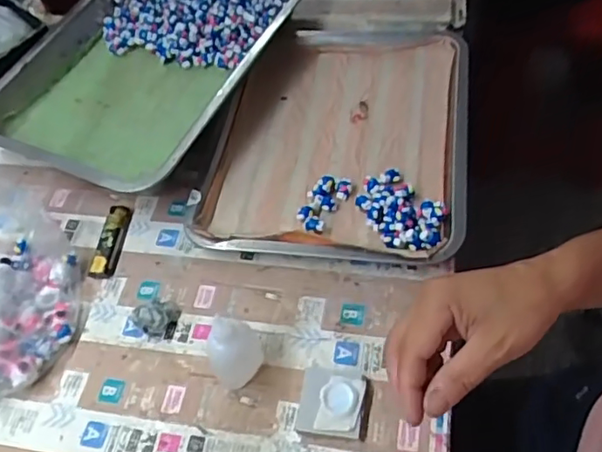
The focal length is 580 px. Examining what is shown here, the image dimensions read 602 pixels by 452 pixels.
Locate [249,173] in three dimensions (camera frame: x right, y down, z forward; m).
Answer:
(-0.052, -0.054, 0.595)

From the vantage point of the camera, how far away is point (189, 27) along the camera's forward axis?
631 millimetres

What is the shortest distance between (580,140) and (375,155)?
33.53 inches

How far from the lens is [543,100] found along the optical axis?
3.745ft

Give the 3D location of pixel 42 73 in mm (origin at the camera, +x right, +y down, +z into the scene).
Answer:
(-285, -168, 639)

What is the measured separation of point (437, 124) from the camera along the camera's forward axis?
24.00 inches

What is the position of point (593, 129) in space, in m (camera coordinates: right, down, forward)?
(0.630, -0.207, 1.248)

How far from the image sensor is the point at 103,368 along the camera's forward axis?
0.498 metres

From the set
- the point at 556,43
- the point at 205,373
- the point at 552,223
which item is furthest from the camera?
the point at 552,223

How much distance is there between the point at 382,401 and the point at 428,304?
124 mm

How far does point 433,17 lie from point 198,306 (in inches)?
16.14

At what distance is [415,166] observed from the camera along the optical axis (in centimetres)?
58.2

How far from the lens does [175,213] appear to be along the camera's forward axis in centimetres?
57.8

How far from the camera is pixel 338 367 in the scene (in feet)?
1.542

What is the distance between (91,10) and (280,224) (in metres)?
0.357

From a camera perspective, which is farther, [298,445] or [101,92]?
[101,92]

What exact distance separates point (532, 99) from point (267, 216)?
780 mm

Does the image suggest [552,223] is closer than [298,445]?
No

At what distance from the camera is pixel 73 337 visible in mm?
521

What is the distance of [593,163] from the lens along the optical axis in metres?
1.282

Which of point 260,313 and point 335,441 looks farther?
point 260,313

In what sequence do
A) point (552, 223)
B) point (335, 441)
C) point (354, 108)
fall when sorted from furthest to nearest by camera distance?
point (552, 223), point (354, 108), point (335, 441)

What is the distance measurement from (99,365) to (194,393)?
91 millimetres
